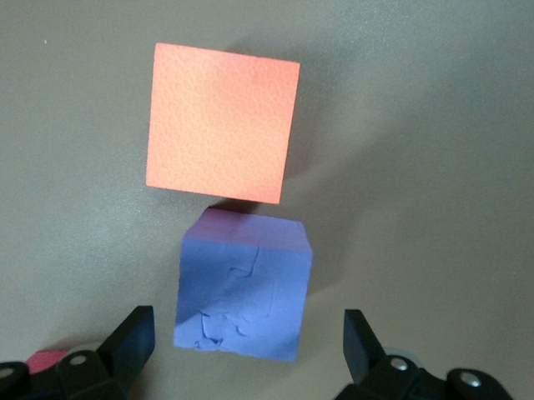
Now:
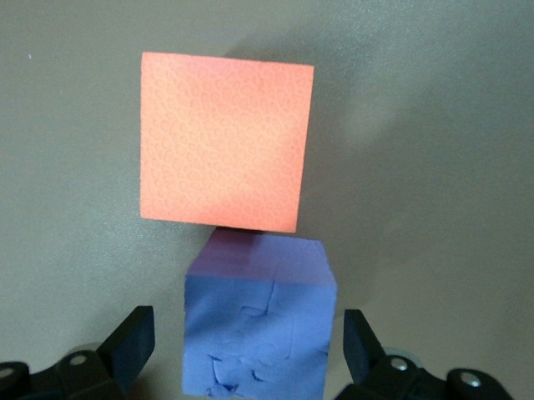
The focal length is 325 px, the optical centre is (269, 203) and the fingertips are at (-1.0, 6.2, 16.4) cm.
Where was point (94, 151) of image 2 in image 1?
[100, 131]
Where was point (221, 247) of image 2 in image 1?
[213, 221]
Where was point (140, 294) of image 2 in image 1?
[135, 266]
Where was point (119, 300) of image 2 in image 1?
[115, 271]
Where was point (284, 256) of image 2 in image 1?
[268, 230]
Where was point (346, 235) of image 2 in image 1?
[325, 218]
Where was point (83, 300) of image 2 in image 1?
[80, 269]
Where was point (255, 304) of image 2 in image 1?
[242, 266]
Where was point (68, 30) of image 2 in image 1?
[82, 20]
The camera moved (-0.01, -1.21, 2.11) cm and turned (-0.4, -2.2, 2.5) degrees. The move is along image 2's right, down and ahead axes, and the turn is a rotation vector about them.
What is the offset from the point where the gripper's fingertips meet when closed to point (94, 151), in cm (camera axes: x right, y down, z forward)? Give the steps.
In image 1: (100, 131)
Lens distortion: small
Corrected for the turn = (100, 131) rotated by (0.4, 2.2, -2.5) degrees = (112, 137)
Parallax in x = 112 - 94 = 18 px
Pixels from centre = 112 - 269 = -157 px
Depth = (focal length * move right - pixels from centre * move ahead) / parallax = (325 * (-0.01) - (-157) * 2.11) / 18 = (-3.25 - (-331.27)) / 18 = 328.02 / 18 = 18.2 cm
Right of the camera = (x - centre x) * depth / focal length = (94 - 269) * 18.2 / 325 = -9.8 cm
Down from the camera = (y - centre y) * depth / focal length = (151 - 203) * 18.2 / 325 = -2.9 cm
Offset = (right, down, depth) - fingertips = (-9.8, -2.9, 18.2) - (-1.0, 6.2, 16.4) = (-8.8, -9.1, 1.8) cm
Between the fingers? no
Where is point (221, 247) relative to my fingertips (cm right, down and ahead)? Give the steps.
In image 1: (213, 221)
Lens distortion: small
Corrected for the turn = (213, 221) rotated by (0.4, 2.2, -2.5) degrees = (227, 221)
Parallax in y = 221 - 247 = -26 px
Pixels from centre = 221 - 203 = 18 px
Depth = (focal length * move down - pixels from centre * move ahead) / parallax = (325 * (-1.21) - 18 * 2.11) / (-26) = (-393.25 - 37.98) / (-26) = -431.23 / (-26) = 16.6 cm
Right of the camera = (x - centre x) * depth / focal length = (221 - 269) * 16.6 / 325 = -2.5 cm
Down from the camera = (y - centre y) * depth / focal length = (247 - 203) * 16.6 / 325 = 2.2 cm
Offset = (right, down, depth) - fingertips = (-2.5, 2.2, 16.6) - (-1.0, 6.2, 16.4) = (-1.5, -4.0, 0.2) cm
Between the fingers? no
